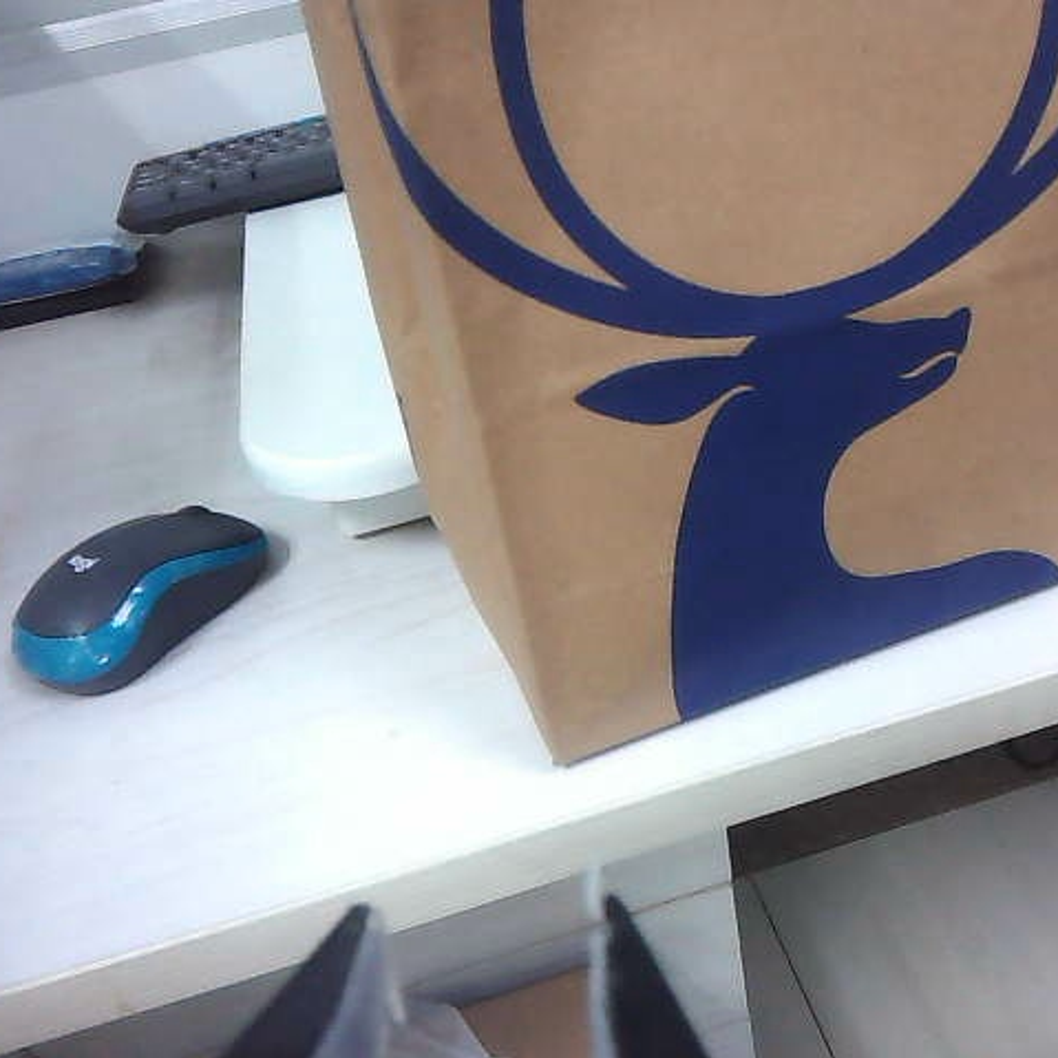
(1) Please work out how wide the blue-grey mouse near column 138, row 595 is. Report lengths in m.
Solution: Approximately 0.050 metres.
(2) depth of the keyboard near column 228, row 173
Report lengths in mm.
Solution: 614 millimetres from the camera.
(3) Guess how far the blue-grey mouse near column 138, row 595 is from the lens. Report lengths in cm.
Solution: About 34.6 centimetres from the camera.
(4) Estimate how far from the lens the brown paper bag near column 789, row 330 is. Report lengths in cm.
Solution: I'd estimate 23.7 centimetres.
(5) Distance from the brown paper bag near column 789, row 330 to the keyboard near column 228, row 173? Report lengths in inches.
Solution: Looks like 19.4 inches.
